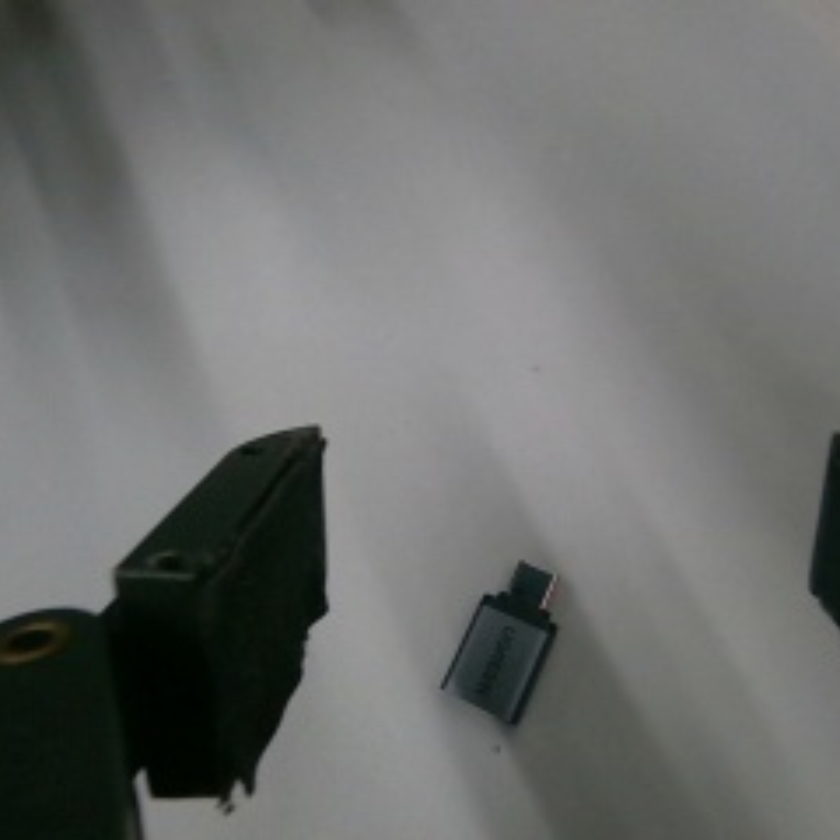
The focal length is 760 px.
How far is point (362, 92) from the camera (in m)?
0.20
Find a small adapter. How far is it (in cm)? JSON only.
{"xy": [509, 635], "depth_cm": 13.2}
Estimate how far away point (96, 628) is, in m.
0.07
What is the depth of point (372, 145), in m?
0.19
